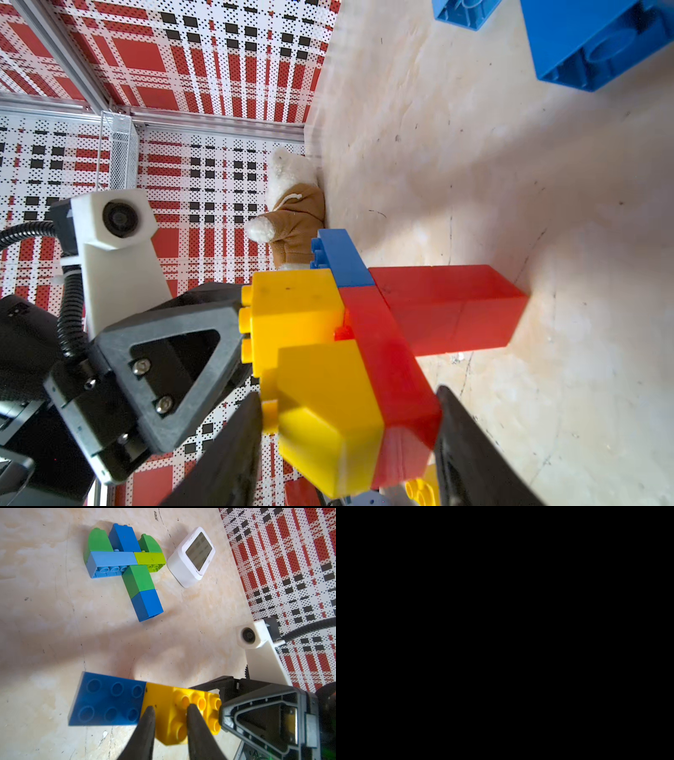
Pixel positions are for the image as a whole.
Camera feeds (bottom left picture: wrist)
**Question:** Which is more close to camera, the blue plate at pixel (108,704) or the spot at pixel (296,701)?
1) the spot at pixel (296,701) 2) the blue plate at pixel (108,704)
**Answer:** 2) the blue plate at pixel (108,704)

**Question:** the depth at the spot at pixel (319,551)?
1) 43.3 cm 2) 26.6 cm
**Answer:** 1) 43.3 cm

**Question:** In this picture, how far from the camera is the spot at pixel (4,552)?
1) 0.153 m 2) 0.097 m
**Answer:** 1) 0.153 m

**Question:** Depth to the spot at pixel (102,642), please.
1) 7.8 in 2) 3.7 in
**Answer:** 1) 7.8 in

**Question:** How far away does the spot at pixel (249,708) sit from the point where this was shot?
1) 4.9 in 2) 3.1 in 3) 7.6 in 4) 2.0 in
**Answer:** 1) 4.9 in

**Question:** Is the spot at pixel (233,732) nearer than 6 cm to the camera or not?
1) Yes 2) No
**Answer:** 2) No

